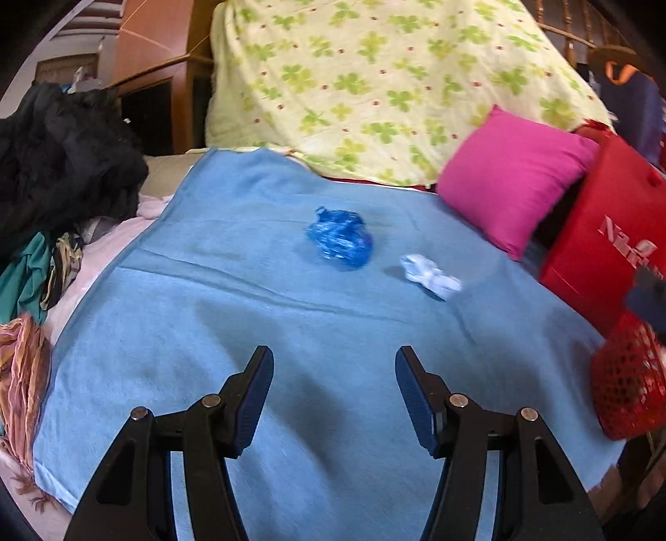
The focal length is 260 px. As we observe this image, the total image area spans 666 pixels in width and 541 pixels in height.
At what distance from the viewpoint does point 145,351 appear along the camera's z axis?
206mm

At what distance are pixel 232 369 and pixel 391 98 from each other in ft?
3.248

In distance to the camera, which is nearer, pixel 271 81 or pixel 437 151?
pixel 271 81

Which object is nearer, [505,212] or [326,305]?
[326,305]

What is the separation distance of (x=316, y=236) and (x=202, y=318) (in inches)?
6.60

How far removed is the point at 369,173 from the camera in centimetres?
76.2

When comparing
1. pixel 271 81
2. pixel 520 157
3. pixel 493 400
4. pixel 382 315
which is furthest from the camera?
pixel 271 81

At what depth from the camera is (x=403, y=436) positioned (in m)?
0.175

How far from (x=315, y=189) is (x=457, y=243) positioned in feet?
1.151

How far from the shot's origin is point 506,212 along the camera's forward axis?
16.53 inches

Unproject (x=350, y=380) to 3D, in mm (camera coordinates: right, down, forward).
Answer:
(16, 85, 217)

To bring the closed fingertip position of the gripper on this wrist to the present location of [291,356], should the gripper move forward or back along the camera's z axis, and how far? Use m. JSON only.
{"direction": "forward", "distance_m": 0.103}

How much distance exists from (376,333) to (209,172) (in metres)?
0.537

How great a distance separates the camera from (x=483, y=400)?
0.635ft

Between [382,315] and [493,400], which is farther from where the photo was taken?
[382,315]

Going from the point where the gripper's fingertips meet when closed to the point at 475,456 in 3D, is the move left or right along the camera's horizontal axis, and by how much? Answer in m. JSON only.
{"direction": "right", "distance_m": 0.037}

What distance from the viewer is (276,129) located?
2.398 ft

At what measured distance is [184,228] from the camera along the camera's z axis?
1.320ft

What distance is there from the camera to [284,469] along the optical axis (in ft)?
0.484

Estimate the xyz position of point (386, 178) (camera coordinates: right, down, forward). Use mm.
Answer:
(175, -347, 771)

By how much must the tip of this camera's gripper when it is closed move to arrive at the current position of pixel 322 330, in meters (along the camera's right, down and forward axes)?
(-0.010, 0.012, 0.131)

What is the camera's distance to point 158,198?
508mm

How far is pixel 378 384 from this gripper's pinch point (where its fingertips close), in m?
0.108

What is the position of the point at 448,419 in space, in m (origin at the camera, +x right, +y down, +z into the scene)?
(0.036, 0.041, 0.065)

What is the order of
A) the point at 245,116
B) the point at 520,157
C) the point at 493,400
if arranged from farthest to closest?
the point at 245,116
the point at 520,157
the point at 493,400

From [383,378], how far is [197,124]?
3.417ft

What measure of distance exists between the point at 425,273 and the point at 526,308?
19.3cm
